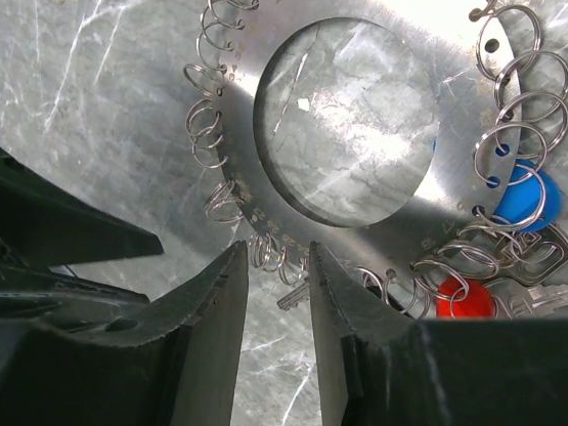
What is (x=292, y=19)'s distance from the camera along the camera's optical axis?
171 mm

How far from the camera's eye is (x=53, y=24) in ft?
0.90

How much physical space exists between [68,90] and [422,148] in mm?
256

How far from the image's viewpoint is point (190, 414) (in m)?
0.07

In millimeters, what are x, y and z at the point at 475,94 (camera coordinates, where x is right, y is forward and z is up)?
(68, 139, 42)

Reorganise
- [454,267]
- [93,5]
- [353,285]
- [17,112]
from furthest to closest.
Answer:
[17,112] > [93,5] > [454,267] > [353,285]

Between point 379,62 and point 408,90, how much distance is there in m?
0.02

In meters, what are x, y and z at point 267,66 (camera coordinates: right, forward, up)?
(-0.008, 0.185, 0.068)

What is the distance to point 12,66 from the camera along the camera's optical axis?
325 mm

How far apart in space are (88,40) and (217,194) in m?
0.14

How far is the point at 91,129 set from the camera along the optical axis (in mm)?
285

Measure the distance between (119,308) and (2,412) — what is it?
17.1 centimetres

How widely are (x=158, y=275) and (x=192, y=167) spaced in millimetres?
97

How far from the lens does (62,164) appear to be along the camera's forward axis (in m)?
0.32

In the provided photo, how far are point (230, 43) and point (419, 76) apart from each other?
0.09 metres

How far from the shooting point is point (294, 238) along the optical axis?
0.672ft

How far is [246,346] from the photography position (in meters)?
0.26

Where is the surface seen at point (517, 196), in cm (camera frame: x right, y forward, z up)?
(8.2, 13.9, 0.6)

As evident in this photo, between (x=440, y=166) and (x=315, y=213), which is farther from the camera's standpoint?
(x=315, y=213)

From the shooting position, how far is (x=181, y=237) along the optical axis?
0.857 ft

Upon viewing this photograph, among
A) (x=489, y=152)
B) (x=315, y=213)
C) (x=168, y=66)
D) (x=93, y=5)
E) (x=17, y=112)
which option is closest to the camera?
(x=489, y=152)

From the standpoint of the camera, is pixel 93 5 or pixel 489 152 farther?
pixel 93 5

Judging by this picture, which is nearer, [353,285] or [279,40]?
[353,285]
